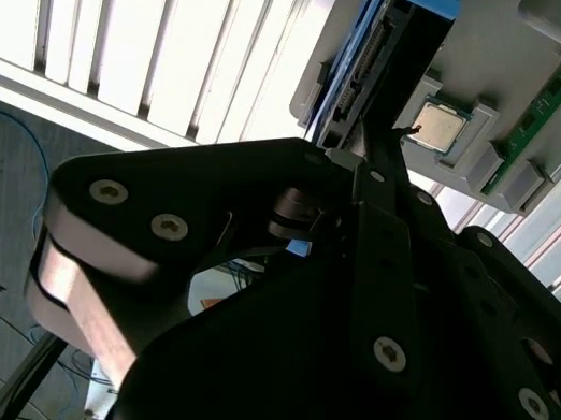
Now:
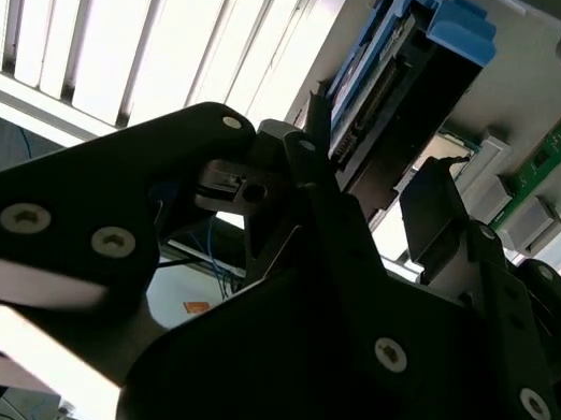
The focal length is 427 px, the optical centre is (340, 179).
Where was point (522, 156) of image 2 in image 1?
[512, 121]
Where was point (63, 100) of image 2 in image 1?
[90, 94]
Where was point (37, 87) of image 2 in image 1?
[65, 84]
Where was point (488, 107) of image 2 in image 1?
[476, 78]
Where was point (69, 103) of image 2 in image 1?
[95, 97]
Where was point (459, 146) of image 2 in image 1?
[452, 115]
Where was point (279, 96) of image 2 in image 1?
[285, 79]
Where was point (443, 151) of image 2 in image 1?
[437, 121]
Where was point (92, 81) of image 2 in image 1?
[115, 76]
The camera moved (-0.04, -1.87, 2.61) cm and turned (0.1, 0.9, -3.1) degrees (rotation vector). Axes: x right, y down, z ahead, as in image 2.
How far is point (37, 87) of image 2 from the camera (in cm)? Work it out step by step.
Same point in image 1: (65, 84)
Lens distortion: small
Corrected for the turn = (65, 84) rotated by (-0.1, -0.9, 3.1) degrees = (61, 69)
Disparity in x = 61 - 37 = 24 px
Pixels from centre = 61 - 340 = -279 px
Depth = (focal length * move right - pixels from centre * move ahead) / disparity = (427 * (-0.04) - (-279) * 2.61) / 24 = (-17.08 - (-728.19)) / 24 = 711.11 / 24 = 29.6 cm
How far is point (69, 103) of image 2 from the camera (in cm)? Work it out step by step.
Same point in image 1: (95, 97)
Lens distortion: small
Corrected for the turn = (95, 97) rotated by (-0.1, -0.9, 3.1) degrees = (91, 84)
Disparity in x = 91 - 69 = 22 px
Pixels from centre = 91 - 340 = -249 px
Depth = (focal length * move right - pixels from centre * move ahead) / disparity = (427 * (-0.04) - (-249) * 2.61) / 22 = (-17.08 - (-649.89)) / 22 = 632.81 / 22 = 28.8 cm
